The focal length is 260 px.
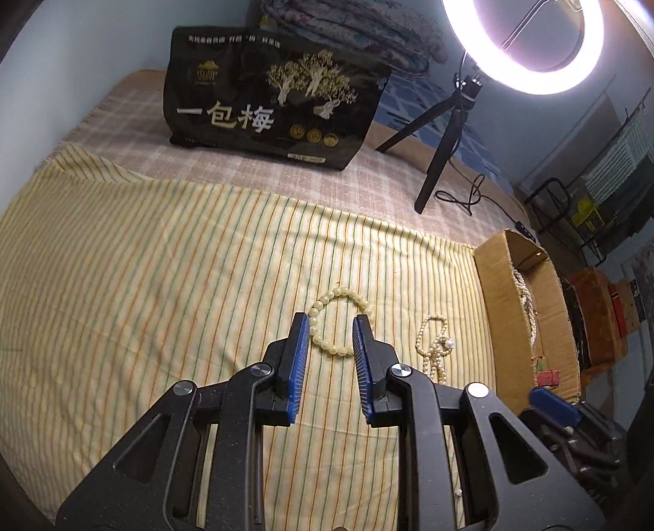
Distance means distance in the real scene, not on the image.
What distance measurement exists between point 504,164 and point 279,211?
2.08m

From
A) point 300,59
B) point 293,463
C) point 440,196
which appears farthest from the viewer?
point 440,196

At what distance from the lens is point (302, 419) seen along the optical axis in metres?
0.16

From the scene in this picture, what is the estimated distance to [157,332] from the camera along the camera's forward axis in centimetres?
15.2

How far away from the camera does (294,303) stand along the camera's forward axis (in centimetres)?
20.4

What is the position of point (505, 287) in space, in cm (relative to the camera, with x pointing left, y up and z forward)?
(-20.8, -2.8, 24.7)

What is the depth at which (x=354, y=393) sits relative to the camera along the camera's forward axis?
7.19 inches

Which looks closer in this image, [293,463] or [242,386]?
[242,386]

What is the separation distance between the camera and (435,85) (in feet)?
3.44

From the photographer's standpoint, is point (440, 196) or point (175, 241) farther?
point (440, 196)

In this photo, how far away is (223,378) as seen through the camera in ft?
0.52

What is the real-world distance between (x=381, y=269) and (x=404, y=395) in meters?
0.19

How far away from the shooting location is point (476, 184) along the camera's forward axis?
458 millimetres

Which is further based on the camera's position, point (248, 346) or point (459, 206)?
point (459, 206)

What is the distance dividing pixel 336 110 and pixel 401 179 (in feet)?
0.51

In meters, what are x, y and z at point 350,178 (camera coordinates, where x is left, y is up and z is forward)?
(-0.030, 0.111, 0.311)

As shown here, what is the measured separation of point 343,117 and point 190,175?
0.573ft

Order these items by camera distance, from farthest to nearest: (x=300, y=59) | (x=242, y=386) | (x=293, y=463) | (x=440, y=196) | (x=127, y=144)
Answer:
(x=440, y=196) → (x=127, y=144) → (x=300, y=59) → (x=293, y=463) → (x=242, y=386)

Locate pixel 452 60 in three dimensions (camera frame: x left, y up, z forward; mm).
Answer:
(-729, 1178, 985)

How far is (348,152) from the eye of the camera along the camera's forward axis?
0.28 meters

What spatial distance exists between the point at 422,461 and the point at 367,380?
0.04 meters

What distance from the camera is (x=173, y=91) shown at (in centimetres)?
18.4

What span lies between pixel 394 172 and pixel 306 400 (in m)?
0.32
